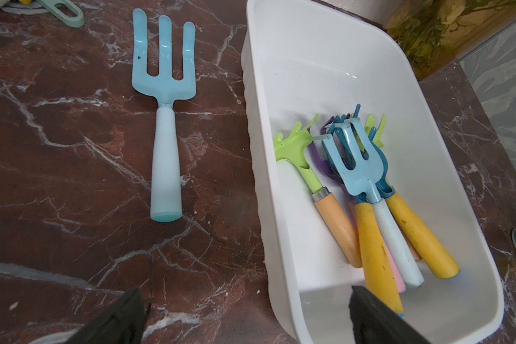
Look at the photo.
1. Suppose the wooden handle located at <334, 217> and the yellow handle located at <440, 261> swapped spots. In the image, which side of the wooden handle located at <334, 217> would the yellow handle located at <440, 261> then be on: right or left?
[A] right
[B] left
B
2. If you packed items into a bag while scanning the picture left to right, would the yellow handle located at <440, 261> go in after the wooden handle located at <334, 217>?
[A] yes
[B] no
A
